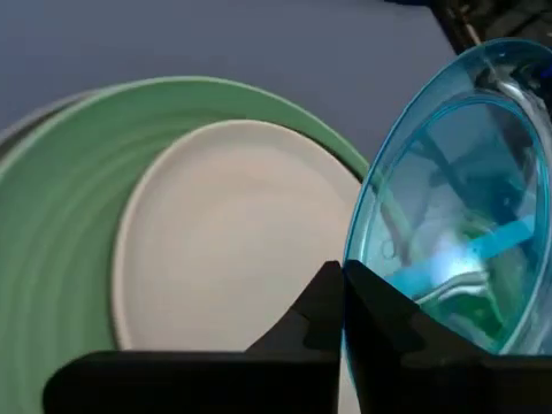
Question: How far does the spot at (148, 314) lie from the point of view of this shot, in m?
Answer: about 0.168 meters

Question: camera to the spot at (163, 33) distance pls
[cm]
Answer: about 26.4 centimeters

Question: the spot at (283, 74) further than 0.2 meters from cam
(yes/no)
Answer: yes

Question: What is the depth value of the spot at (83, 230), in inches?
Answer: about 6.8 inches

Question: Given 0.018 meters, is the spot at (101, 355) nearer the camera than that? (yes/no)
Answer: no

